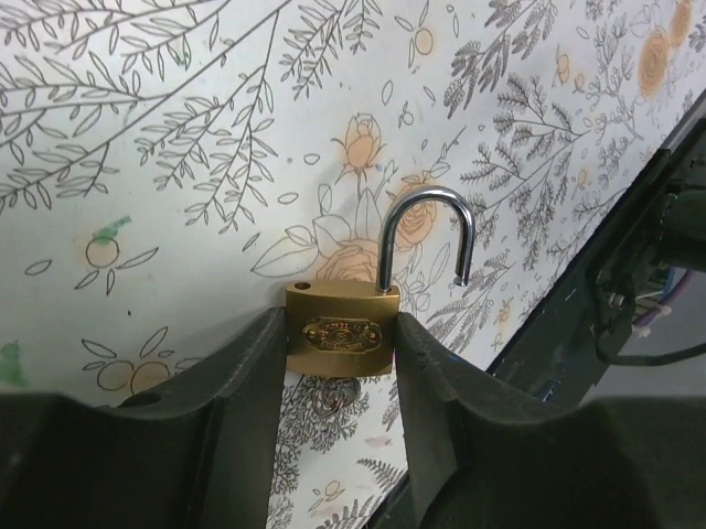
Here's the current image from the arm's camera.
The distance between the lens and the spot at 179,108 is 0.116 m.
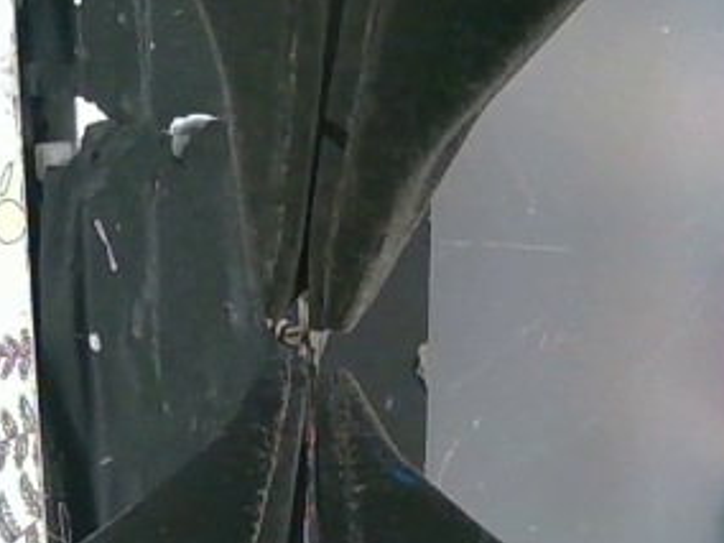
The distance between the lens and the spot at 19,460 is 0.200 m.
